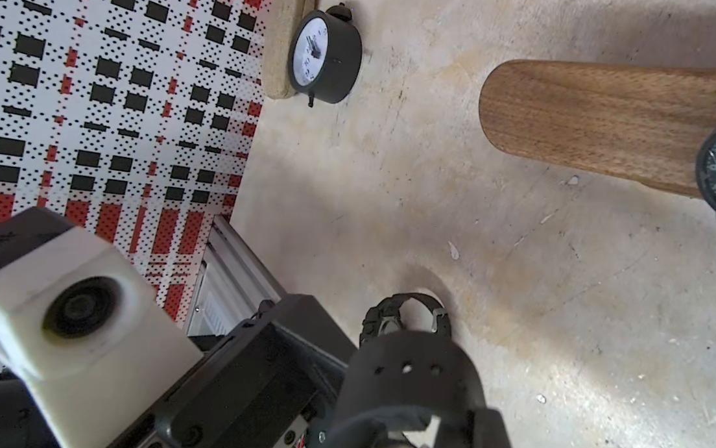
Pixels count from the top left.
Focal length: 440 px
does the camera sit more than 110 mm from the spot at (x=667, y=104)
yes

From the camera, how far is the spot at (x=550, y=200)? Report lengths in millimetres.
289 mm

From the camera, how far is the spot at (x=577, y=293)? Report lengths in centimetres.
26.8 cm

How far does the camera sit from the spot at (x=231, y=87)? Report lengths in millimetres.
685 mm

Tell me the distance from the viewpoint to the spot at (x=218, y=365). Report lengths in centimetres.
20.0 cm

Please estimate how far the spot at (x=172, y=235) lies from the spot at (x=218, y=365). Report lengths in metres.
0.569 m

